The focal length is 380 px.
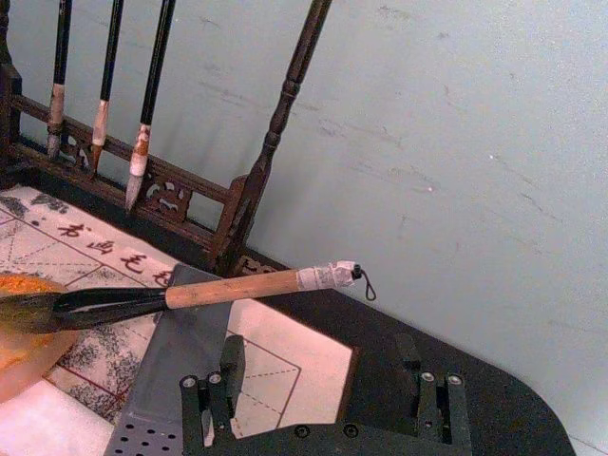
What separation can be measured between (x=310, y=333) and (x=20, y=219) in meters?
0.297

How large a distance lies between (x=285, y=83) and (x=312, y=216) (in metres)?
0.184

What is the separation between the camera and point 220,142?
0.431 m

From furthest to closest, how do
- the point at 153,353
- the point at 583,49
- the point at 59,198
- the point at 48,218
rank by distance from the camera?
the point at 59,198, the point at 48,218, the point at 583,49, the point at 153,353

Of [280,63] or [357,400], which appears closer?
[357,400]

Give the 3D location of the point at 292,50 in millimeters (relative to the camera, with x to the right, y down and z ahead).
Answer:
(-10, -178, 373)

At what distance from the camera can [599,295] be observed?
0.375m

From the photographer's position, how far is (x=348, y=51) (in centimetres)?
35.9

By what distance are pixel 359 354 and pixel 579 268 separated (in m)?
0.237

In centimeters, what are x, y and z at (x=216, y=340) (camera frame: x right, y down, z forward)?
(-5.3, 7.0, 23.2)

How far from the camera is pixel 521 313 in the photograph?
1.326 feet

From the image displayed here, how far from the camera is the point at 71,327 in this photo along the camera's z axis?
230 millimetres

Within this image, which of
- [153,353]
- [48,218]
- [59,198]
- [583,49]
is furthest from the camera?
[59,198]

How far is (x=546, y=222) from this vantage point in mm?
364

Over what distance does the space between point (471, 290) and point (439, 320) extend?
53 mm

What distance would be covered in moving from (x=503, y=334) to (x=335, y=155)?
0.276 metres

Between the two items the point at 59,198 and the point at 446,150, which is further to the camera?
the point at 59,198

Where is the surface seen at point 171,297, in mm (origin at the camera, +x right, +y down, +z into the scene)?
(-80, 42, 228)

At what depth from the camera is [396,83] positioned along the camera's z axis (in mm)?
357

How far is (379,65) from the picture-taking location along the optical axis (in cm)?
35.6

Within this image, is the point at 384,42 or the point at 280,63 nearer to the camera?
the point at 384,42

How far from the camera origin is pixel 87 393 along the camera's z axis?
0.775 feet

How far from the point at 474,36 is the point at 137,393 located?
1.216ft
